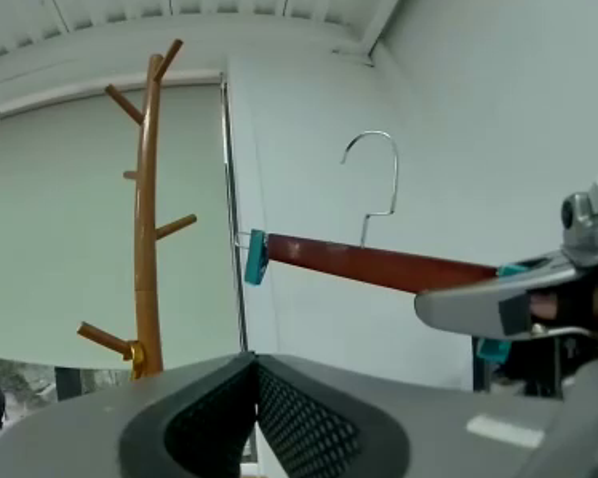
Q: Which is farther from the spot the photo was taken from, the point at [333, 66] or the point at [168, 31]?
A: The point at [333, 66].
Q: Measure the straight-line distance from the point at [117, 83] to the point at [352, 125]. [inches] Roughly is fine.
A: 58 inches.
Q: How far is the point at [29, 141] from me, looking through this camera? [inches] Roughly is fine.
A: 35 inches.
